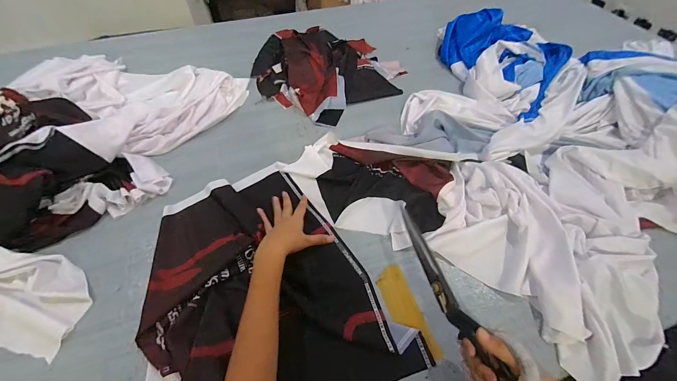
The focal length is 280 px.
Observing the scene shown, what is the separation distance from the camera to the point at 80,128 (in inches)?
22.81

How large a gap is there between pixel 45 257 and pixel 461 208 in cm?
73.0

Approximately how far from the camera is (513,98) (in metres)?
0.723

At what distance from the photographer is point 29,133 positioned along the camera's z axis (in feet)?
1.823

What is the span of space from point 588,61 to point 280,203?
2.789 ft

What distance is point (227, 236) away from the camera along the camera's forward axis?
1.657 ft

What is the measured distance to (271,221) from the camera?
518 millimetres

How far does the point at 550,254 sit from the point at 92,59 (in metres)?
1.155

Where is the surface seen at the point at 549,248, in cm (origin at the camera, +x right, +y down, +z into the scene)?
(35.6, 9.8, 48.0)

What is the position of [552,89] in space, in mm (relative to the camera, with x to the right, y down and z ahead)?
(540, -254, 720)

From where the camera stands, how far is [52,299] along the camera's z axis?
17.46 inches

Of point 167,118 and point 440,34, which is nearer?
point 167,118

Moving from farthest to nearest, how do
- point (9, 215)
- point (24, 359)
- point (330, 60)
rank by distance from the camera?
point (330, 60)
point (9, 215)
point (24, 359)

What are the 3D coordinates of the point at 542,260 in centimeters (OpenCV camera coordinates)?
(33.8, 11.5, 47.2)

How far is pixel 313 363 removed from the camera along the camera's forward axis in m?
0.397

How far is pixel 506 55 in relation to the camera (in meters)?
0.800

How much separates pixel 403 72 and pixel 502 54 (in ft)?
0.896

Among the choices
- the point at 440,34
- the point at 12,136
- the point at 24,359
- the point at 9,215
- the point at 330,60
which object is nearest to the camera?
the point at 24,359

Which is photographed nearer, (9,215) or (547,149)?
(9,215)

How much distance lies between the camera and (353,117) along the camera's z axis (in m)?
0.711

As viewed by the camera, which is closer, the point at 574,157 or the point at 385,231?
the point at 385,231

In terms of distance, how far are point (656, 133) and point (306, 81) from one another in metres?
0.795

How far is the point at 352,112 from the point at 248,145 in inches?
10.49
